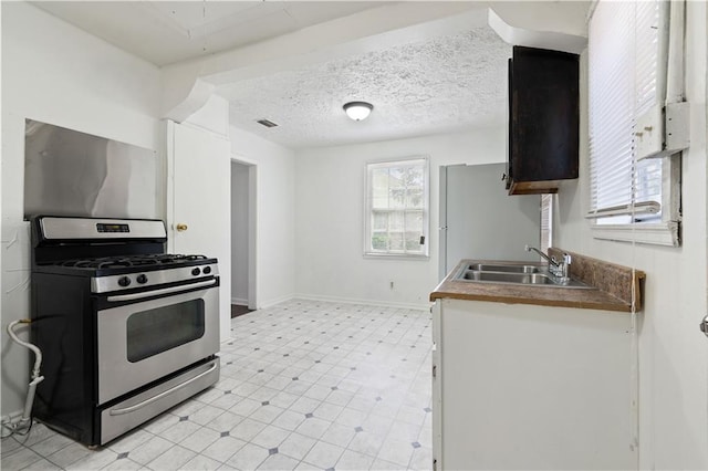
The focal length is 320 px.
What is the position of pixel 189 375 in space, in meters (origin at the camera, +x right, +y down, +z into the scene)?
(-1.12, 0.95, 2.16)

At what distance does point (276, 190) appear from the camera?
509cm

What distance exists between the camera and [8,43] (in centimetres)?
186

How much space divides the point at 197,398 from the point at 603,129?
9.26 ft

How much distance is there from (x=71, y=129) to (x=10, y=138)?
33 centimetres

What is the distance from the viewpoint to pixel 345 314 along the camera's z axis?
4.46 metres

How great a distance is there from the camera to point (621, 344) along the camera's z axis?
1.13 metres

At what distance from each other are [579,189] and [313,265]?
4214mm

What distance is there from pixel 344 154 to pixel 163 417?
4.21m

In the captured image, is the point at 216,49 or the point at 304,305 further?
the point at 304,305

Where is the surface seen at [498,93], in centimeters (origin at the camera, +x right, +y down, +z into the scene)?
(145, -143, 319)

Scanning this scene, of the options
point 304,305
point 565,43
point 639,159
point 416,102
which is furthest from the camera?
point 304,305

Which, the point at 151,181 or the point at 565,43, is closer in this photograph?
the point at 565,43

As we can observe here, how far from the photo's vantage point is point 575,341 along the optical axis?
3.91 ft

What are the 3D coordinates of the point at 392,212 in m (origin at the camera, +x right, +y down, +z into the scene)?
(0.60, -0.36, 5.01)

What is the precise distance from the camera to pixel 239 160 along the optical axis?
14.1 feet

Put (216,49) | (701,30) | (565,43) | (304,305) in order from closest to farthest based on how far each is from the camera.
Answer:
(701,30)
(565,43)
(216,49)
(304,305)

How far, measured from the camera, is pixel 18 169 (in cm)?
188

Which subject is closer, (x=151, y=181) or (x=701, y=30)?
(x=701, y=30)

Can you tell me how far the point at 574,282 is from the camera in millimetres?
1645

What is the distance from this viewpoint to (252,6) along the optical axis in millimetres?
1935

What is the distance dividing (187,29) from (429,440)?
305cm

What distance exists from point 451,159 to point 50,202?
429 centimetres
